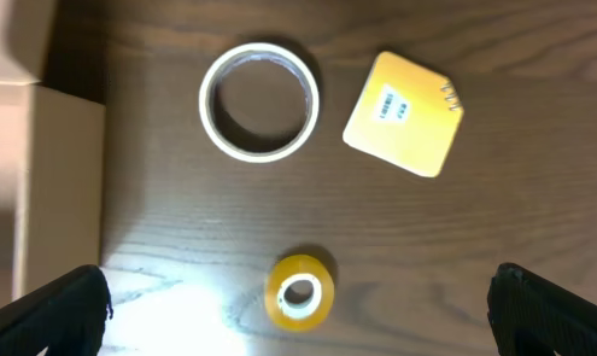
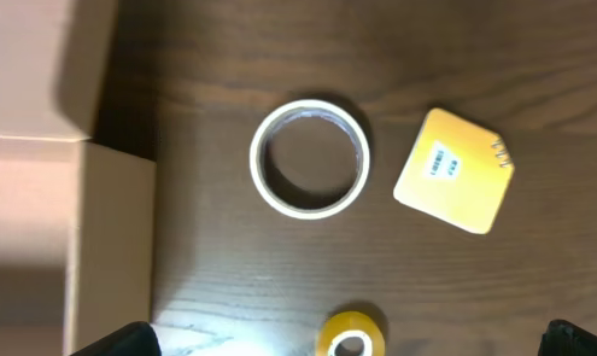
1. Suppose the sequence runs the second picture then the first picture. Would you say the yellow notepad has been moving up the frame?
yes
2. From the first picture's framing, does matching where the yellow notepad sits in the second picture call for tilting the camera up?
yes
